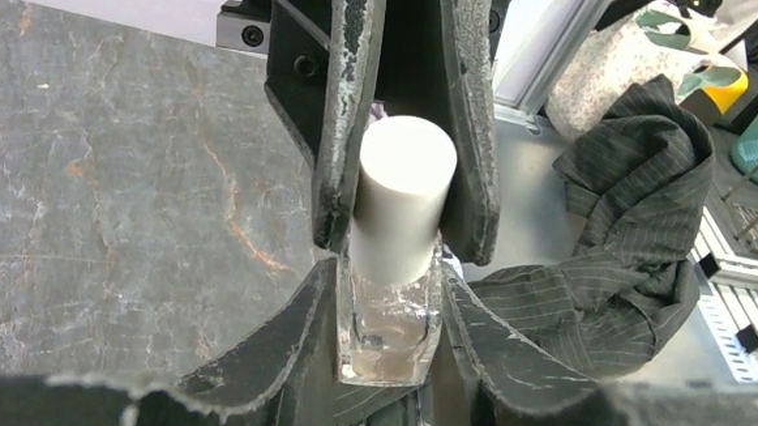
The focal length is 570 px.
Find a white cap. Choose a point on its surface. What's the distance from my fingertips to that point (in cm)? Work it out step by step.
Where the fingertips would meet: pixel (386, 271), depth ≈ 14.9 cm
White cap: pixel (410, 156), depth ≈ 8.8 cm
Forward = object depth − fingertip depth = 8.8 − 14.9 = -6.1 cm
Right of the fingertips ≈ 0.4 cm
Down from the fingertips ≈ -2.5 cm
Straight-line distance = √(forward² + right² + down²) = √((-6.1)² + 0.4² + (-2.5)²) = 6.6 cm
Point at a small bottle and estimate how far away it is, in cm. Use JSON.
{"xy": [390, 263], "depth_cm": 9.9}
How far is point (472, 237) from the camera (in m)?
0.089
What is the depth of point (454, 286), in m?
0.124
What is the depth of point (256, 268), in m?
0.532
